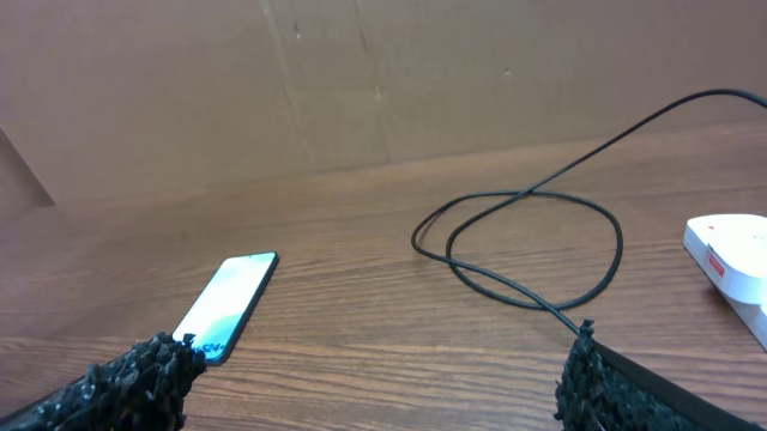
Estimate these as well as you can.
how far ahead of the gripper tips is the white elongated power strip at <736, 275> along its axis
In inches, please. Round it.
To be level with the white elongated power strip at <736, 275>, the gripper must still advance 6in.
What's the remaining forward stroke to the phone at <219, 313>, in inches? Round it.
The gripper's remaining advance to be level with the phone at <219, 313> is 10in.
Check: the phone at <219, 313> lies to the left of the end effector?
yes
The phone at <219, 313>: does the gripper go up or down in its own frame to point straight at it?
For pointing at the phone at <219, 313>, the required vertical shift in the gripper frame is down.
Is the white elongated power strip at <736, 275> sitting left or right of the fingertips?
To center on the white elongated power strip at <736, 275>, the arm must translate right.
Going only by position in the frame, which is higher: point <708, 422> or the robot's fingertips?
In the frame, the robot's fingertips appear higher than point <708, 422>.
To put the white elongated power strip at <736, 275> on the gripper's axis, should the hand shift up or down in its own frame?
To aim directly at the white elongated power strip at <736, 275>, the end effector must shift, in its own frame, down.
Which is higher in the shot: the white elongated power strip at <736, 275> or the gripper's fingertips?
The white elongated power strip at <736, 275> is higher in the shot.
